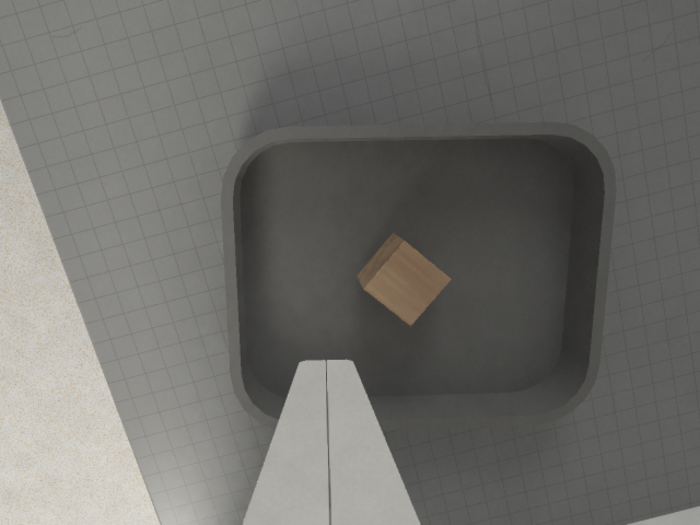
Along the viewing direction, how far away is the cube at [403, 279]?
22.7 centimetres.

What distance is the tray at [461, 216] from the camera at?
Estimated at 25.4 centimetres.

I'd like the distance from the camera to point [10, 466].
101.7 centimetres or so.

